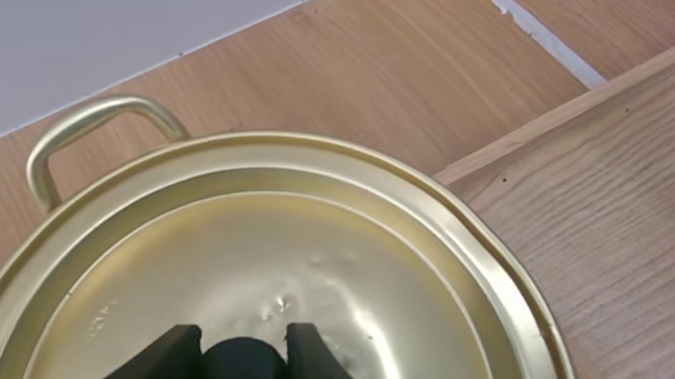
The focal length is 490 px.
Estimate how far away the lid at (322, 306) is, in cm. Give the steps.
True span ≈ 16.3 cm
Opposite edges: (2, 271), (557, 333)
Apparent span = √((557 - 2)² + (333 - 271)²) = 558 px
Depth = focal length × true span / apparent span = 490 × 16.3 / 558 = 14.3 cm
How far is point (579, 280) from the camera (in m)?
0.206
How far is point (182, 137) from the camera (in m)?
0.165
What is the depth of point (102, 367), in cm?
13.9
